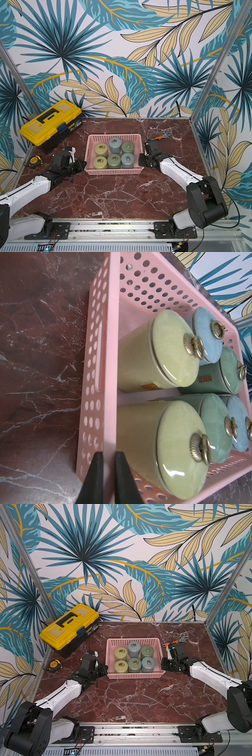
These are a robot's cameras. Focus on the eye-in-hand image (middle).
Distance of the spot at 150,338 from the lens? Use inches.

It's roughly 5.5 inches from the lens.

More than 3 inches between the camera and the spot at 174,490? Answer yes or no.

Yes.

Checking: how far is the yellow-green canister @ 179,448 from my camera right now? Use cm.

The yellow-green canister @ 179,448 sits about 12.1 centimetres away.

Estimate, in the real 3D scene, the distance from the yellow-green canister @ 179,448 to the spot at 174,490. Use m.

About 0.029 metres, straight-line.

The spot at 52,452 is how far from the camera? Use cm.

Roughly 14.0 centimetres.

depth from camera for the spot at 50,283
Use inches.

About 6.5 inches from the camera.

